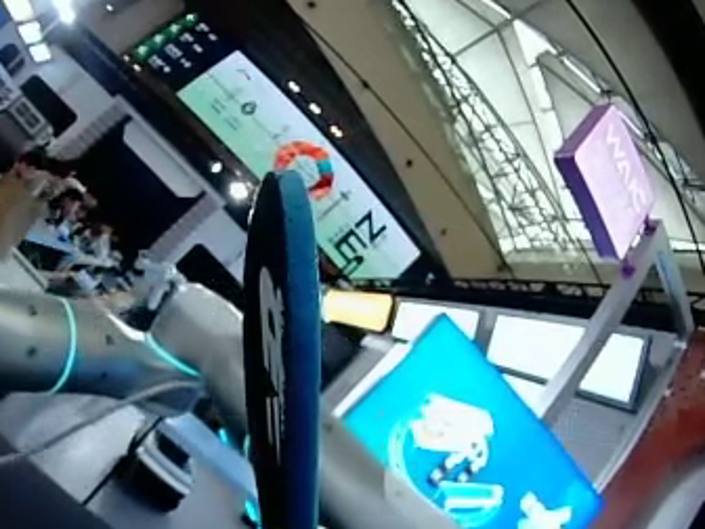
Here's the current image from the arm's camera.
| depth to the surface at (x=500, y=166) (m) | 6.33 |
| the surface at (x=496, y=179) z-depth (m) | 6.40 |
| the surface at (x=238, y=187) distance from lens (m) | 6.74 |
